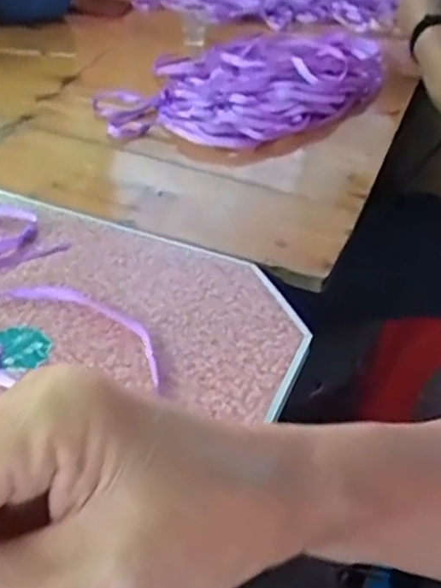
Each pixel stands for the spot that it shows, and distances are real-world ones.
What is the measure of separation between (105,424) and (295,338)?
331 millimetres

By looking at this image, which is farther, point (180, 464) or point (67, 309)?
point (67, 309)

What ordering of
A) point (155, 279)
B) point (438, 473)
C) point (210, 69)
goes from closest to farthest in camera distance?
point (438, 473) → point (155, 279) → point (210, 69)

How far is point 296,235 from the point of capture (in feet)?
1.987

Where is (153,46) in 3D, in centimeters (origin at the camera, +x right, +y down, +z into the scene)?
(-11.1, -40.7, 111.9)

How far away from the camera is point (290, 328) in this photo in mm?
506

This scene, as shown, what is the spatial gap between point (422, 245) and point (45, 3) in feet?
2.269

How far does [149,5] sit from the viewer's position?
1231 mm

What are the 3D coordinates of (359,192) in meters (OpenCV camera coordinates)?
(0.137, -0.100, 0.686)

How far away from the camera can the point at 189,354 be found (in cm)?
47.7

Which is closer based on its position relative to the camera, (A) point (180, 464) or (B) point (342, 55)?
(A) point (180, 464)

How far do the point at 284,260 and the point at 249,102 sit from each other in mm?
289

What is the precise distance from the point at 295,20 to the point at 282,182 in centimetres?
60.5

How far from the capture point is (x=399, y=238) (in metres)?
1.080

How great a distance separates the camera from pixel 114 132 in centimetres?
74.9

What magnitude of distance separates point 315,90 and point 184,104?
165mm

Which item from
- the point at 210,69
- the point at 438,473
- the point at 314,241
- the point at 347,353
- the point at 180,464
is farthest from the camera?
the point at 347,353

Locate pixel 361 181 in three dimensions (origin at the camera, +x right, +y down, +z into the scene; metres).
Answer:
(0.142, -0.113, 0.701)

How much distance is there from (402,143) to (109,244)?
0.499 metres

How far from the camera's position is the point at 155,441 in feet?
0.594

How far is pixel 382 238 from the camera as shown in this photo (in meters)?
1.102

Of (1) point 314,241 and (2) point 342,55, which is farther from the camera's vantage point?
(2) point 342,55

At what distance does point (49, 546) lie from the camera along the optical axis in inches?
6.75
